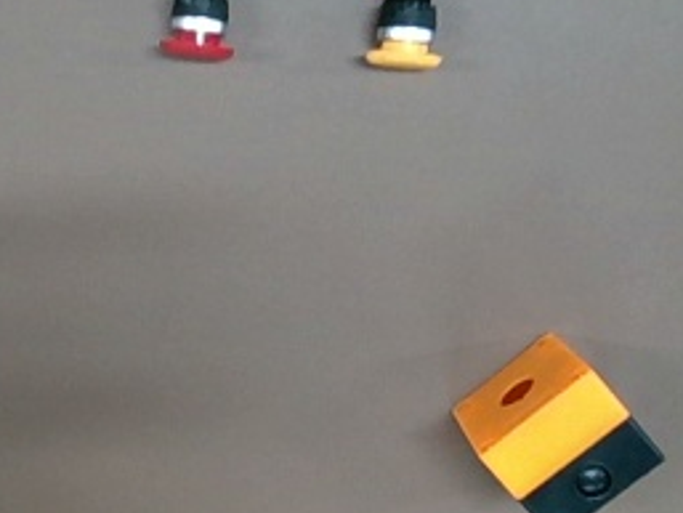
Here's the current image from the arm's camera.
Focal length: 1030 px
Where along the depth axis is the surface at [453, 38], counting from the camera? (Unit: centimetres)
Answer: ~57.0 centimetres
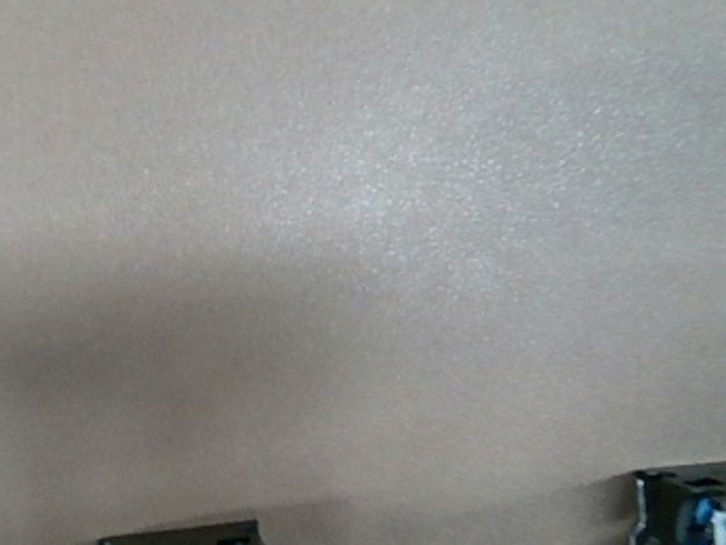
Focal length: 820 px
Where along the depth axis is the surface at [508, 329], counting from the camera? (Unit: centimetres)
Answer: ~16.1 centimetres
